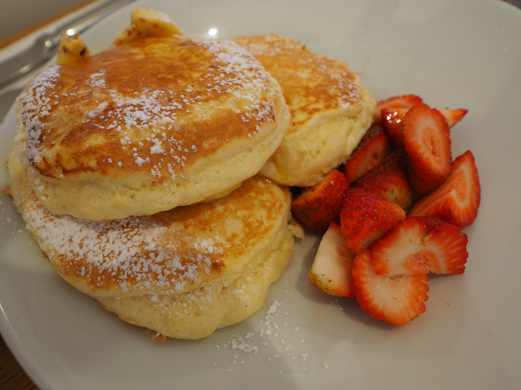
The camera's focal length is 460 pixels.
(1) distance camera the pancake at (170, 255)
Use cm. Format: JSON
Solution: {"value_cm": 17.5}
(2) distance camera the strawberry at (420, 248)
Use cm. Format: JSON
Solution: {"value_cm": 18.6}
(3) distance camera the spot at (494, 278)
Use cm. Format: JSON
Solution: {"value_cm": 18.7}
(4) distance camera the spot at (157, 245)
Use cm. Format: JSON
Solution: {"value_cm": 17.6}
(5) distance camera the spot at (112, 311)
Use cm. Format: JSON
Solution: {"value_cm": 18.0}
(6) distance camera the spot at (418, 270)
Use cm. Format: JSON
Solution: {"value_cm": 18.6}
